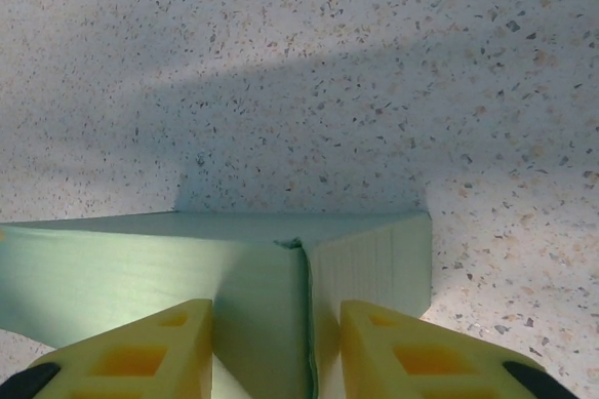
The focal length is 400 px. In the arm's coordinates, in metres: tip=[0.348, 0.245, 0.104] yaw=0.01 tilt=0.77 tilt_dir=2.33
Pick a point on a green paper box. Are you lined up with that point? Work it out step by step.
Green paper box: pixel (69, 280)
Going straight down, the gripper lands at: (278, 320)
Gap right in the picture ≈ -0.074 m
Gap up in the picture ≈ 0.003 m
Picture right, in the arm's axes = (cos(yaw), sin(yaw)) = (cos(0.01), sin(0.01)) = (1.000, 0.010)
Picture up, in the arm's axes = (-sin(yaw), cos(yaw)) = (-0.010, 1.000)
Move = gap right · picture right + gap up · picture up = -0.074 · (1.000, 0.010) + 0.003 · (-0.010, 1.000) = (-0.074, 0.002) m
New position = tip + move = (0.348, 0.245) + (-0.074, 0.002) = (0.274, 0.247) m
Distance to move = √((-0.074)² + 0.002²) = 0.074 m
Lined up (within 0.02 m)? 0.074 ≥ 0.02, so no
